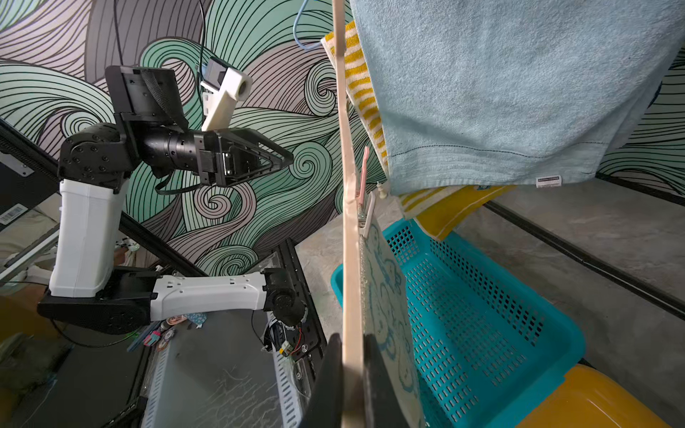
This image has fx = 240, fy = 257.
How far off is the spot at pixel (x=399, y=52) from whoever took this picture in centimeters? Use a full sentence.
In this image, the depth of the spot at pixel (x=399, y=52) is roughly 27cm.
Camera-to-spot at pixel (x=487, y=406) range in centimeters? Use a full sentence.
The camera depth at the spot at pixel (x=487, y=406) is 37cm.
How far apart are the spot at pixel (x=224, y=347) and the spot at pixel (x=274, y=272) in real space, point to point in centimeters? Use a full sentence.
The distance separating the spot at pixel (x=224, y=347) and the spot at pixel (x=274, y=272) is roughly 29cm.
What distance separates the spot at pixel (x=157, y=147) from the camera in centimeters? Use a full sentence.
The spot at pixel (x=157, y=147) appears at a camera distance of 33cm.
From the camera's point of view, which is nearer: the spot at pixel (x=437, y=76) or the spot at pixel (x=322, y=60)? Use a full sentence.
In the depth comparison of the spot at pixel (x=437, y=76) and the spot at pixel (x=322, y=60), the closer one is the spot at pixel (x=437, y=76).
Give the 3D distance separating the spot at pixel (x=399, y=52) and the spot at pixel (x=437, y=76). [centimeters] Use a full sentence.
The straight-line distance between the spot at pixel (x=399, y=52) and the spot at pixel (x=437, y=76) is 5cm.
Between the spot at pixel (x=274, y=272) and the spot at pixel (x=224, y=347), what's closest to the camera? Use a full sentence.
From the camera's viewpoint, the closer of the spot at pixel (x=274, y=272) and the spot at pixel (x=224, y=347) is the spot at pixel (x=274, y=272).
